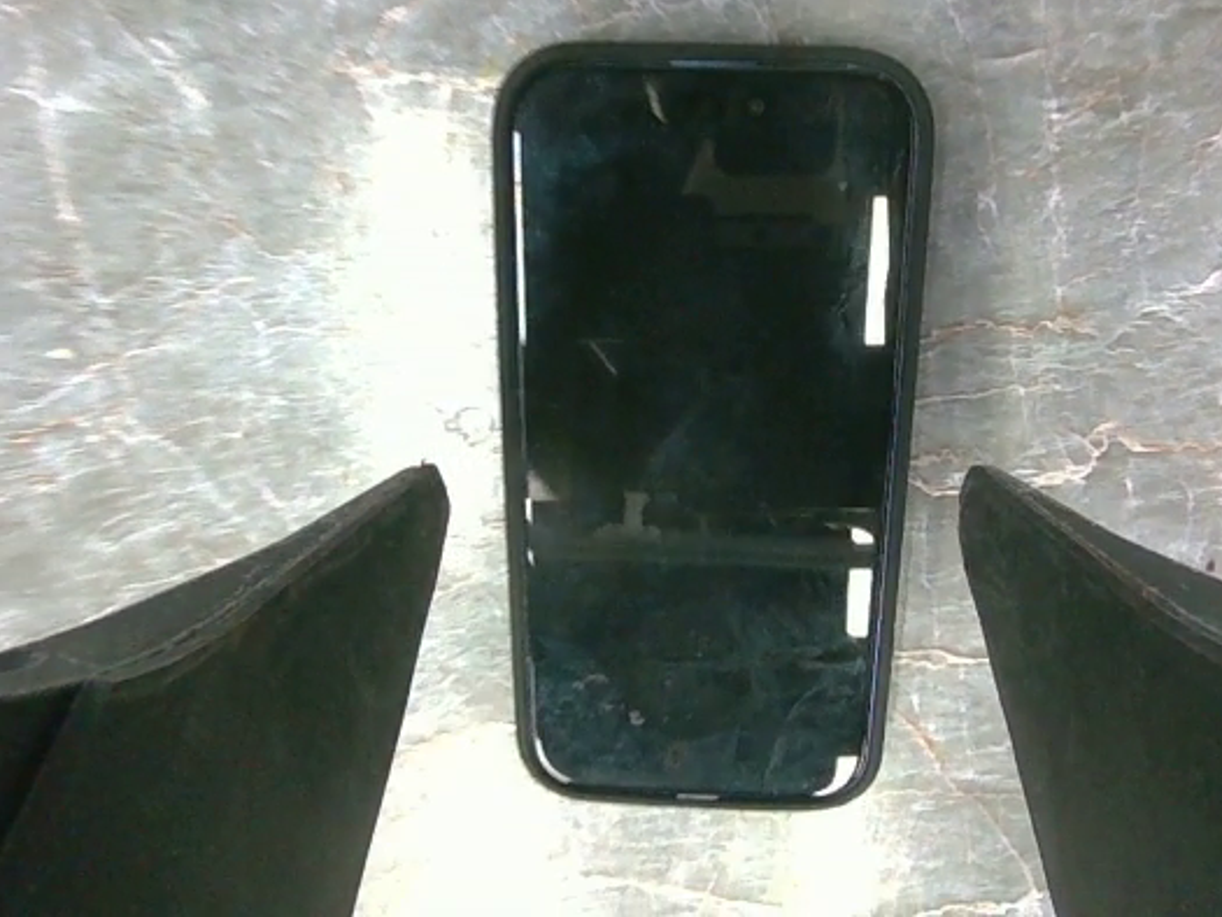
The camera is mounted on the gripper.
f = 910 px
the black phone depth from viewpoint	167mm
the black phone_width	75mm
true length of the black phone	151mm
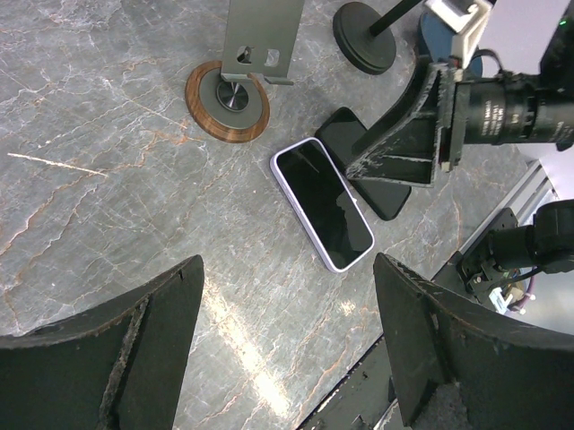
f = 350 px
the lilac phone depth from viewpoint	398mm
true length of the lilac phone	152mm
